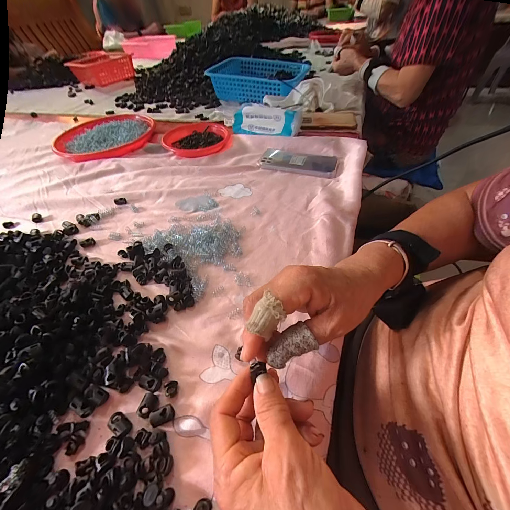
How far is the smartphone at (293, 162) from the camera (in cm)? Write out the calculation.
Edge pixels: (260, 157), (336, 168)
Actual size across the view ≈ 16.8 cm
Size in the image = √((336 − 260)² + (168 − 157)²) = 77 px
Focal length ≈ 250 px
Distance = focal length × actual size / size in the image = 250 × 16.8 / 77 = 54.5 cm
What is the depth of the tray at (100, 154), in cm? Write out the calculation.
Edge pixels: (52, 144), (155, 130)
Actual size across the view ≈ 29.3 cm
Size in the image = √((155 − 52)² + (144 − 130)²) = 104 px
Distance = focal length × actual size / size in the image = 250 × 29.3 / 104 = 70.4 cm
